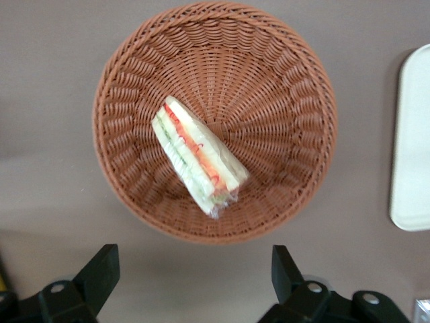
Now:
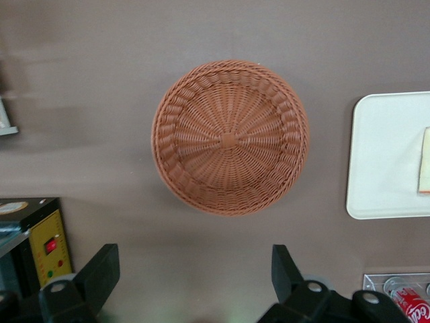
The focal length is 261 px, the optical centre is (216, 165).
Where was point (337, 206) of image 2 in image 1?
[377, 214]
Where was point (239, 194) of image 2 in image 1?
[236, 209]
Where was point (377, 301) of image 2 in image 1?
on the gripper
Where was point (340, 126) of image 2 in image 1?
[379, 99]
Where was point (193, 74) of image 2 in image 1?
[143, 32]
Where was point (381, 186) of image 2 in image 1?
out of view
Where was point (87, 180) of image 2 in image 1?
[23, 204]
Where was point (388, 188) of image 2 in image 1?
out of view
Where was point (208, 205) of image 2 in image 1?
[192, 230]
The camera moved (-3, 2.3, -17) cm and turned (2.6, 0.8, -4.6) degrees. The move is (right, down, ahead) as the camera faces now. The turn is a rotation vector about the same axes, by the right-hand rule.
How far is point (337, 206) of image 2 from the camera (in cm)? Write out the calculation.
Match in image 1: (377, 214)
Lens distortion: small
Without the rotation = (377, 214) rotated by (-2.6, -0.8, 4.6) degrees = (369, 239)
Shift in y = 239 - 206 = 33 px
Pixels from centre = 239 - 165 = 74 px
Depth = (focal length * move down - pixels from centre * move ahead) / shift = (261 * 2.3 - 74 * (-17)) / 33 = (600.3 - (-1258)) / 33 = 1858.3 / 33 = 56.3 cm
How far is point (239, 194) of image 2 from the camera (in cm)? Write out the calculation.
Match in image 1: (236, 209)
Lens distortion: small
Without the rotation = (236, 209) rotated by (-2.6, -0.8, 4.6) degrees = (228, 223)
Shift in y = 223 - 194 = 29 px
Pixels from centre = 223 - 165 = 58 px
Depth = (focal length * move down - pixels from centre * move ahead) / shift = (261 * 2.3 - 58 * (-17)) / 29 = (600.3 - (-986)) / 29 = 1586.3 / 29 = 54.7 cm
